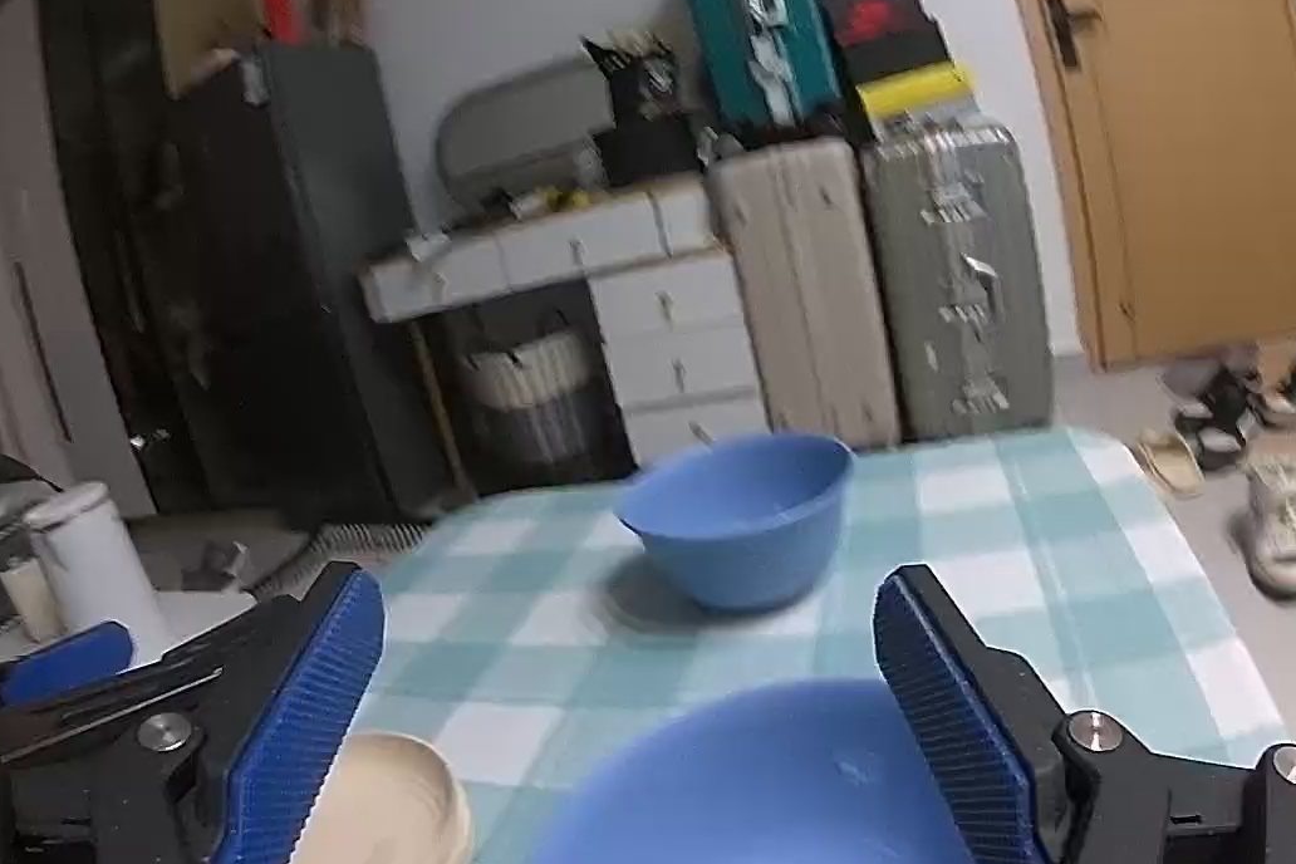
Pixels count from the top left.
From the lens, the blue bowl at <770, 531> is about 45.2 centimeters away.
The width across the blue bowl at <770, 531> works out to 12.7 centimeters.
